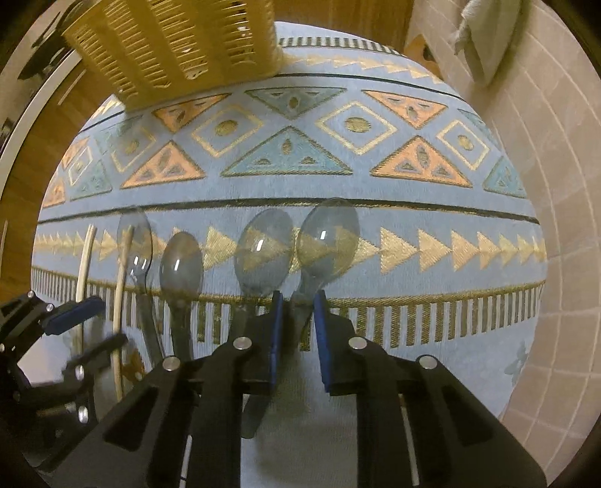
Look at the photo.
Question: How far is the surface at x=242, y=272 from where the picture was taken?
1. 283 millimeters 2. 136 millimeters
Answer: 2

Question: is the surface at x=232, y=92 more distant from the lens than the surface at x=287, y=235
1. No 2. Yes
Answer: 2

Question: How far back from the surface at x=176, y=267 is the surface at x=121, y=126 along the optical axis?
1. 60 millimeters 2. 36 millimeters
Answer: 2

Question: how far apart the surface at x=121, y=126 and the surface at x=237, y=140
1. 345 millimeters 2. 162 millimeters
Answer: 2

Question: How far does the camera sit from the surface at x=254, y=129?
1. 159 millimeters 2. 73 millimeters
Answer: 1

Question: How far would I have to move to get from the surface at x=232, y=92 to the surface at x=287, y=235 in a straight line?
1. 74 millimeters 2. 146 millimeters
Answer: 2

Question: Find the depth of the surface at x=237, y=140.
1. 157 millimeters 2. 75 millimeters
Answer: 1

